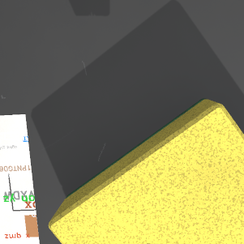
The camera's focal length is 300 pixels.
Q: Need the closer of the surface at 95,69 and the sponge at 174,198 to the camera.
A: The sponge at 174,198
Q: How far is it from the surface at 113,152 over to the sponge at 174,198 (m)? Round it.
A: 0.05 m
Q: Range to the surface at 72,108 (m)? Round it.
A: 0.19 m
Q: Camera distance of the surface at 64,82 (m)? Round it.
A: 0.19 m
